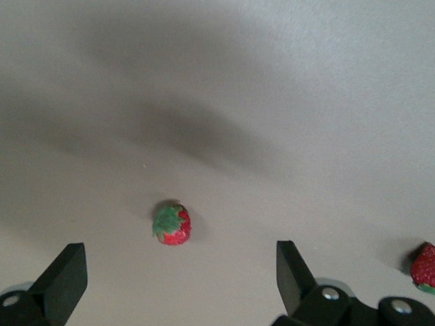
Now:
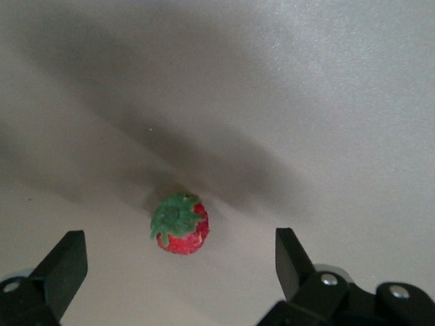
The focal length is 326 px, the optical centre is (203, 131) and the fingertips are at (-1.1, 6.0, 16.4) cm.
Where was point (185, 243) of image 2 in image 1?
[174, 237]
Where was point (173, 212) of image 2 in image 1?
[165, 218]
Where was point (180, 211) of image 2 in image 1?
[169, 217]
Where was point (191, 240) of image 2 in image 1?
[178, 235]
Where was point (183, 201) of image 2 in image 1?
[170, 210]
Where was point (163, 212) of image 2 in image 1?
[158, 219]
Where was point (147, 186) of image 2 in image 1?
[148, 203]
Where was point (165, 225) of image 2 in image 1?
[160, 227]
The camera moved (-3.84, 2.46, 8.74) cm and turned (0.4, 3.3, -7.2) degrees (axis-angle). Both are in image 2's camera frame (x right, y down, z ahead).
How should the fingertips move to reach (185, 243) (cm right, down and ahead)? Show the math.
Same point in image 1: (174, 237)
Lens distortion: small
With the camera's turn undone = (174, 237) rotated by (-0.4, -3.3, 7.2) degrees = (142, 235)
Disparity in x = 142 - 185 = -43 px
Pixels from centre = 142 - 203 = -61 px
Depth = (focal length * move right - pixels from centre * move ahead) / disparity = (326 * (-3.84) - (-61) * 8.74) / (-43) = (-1251.84 - (-533.14)) / (-43) = -718.7 / (-43) = 16.7 cm
Right of the camera = (x - centre x) * depth / focal length = (185 - 203) * 16.7 / 326 = -0.9 cm
Down from the camera = (y - centre y) * depth / focal length = (243 - 131) * 16.7 / 326 = 5.7 cm
From the fingertips = (right, down, depth) - fingertips = (-0.9, 5.7, 16.7) - (-1.1, 6.0, 16.4) = (0.2, -0.3, 0.3) cm
Would closing now pinch that exact spot? yes
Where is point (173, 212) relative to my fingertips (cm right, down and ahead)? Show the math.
Same point in image 1: (165, 218)
Lens distortion: small
With the camera's turn undone = (165, 218) rotated by (-0.4, -3.3, 7.2) degrees = (135, 215)
Disparity in x = 135 - 173 = -38 px
Pixels from centre = 135 - 203 = -68 px
Depth = (focal length * move right - pixels from centre * move ahead) / disparity = (326 * (-3.84) - (-68) * 8.74) / (-38) = (-1251.84 - (-594.32)) / (-38) = -657.52 / (-38) = 17.3 cm
Right of the camera = (x - centre x) * depth / focal length = (173 - 203) * 17.3 / 326 = -1.6 cm
Down from the camera = (y - centre y) * depth / focal length = (212 - 131) * 17.3 / 326 = 4.3 cm
From the fingertips = (right, down, depth) - fingertips = (-1.6, 4.3, 17.3) - (-1.1, 6.0, 16.4) = (-0.5, -1.7, 0.9) cm
Would closing now pinch that exact spot? maybe
